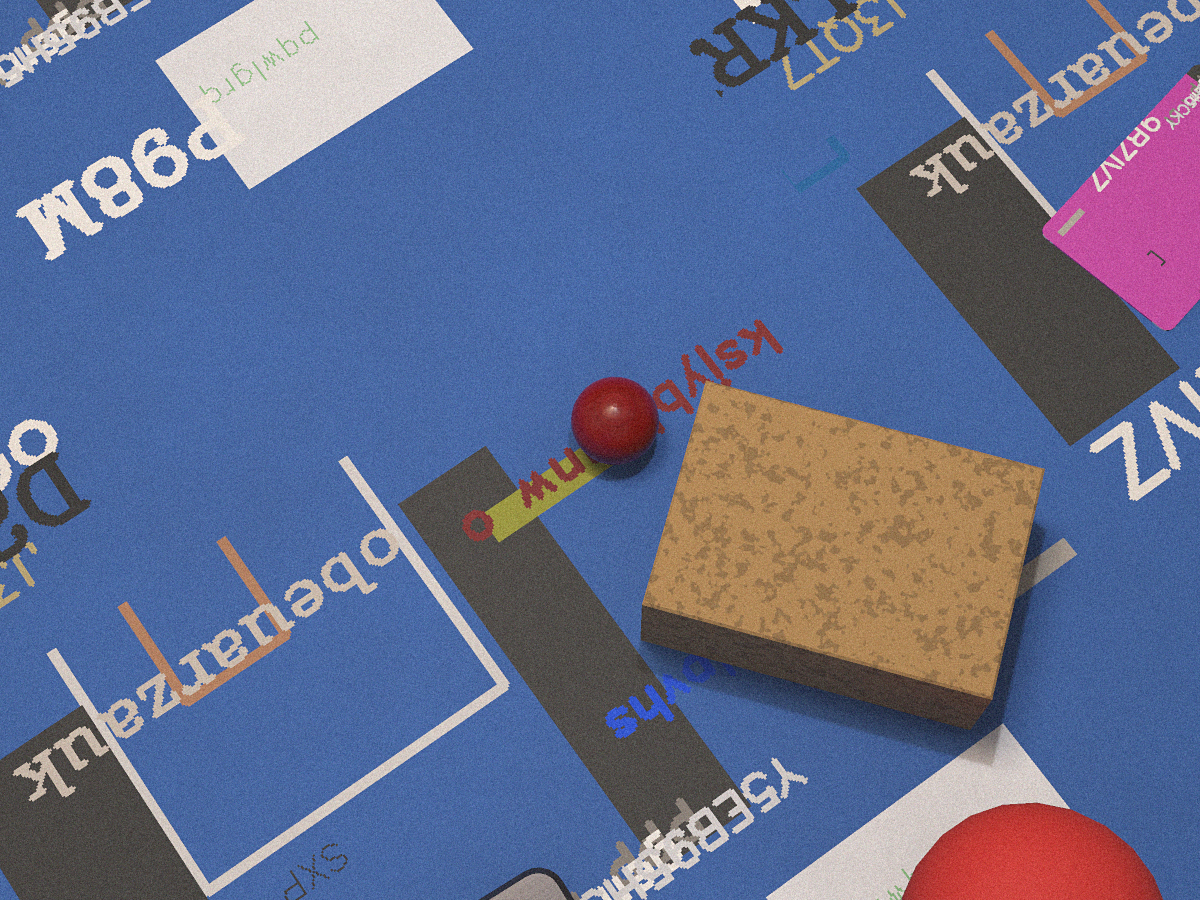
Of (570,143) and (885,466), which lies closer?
(885,466)

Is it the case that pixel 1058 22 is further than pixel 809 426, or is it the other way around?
pixel 1058 22

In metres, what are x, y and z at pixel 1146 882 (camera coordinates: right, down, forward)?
(0.150, 0.119, 0.607)

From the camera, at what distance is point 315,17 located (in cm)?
76.1

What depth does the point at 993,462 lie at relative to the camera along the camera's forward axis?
2.168 feet

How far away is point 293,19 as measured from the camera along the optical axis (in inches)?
29.96

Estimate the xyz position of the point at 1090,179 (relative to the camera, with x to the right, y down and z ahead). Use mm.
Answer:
(164, -90, 738)

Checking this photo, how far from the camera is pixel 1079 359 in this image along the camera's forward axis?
2.357ft

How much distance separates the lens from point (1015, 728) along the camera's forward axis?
679 millimetres

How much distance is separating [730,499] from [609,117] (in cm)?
16.0

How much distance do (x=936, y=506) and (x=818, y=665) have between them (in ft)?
0.19

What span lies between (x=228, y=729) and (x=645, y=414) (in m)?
0.16

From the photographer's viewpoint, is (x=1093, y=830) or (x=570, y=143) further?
(x=570, y=143)

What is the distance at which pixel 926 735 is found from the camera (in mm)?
678

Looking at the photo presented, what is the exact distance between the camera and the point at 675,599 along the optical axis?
2.125 ft

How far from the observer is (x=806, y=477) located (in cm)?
66.0

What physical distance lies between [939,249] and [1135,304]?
66mm
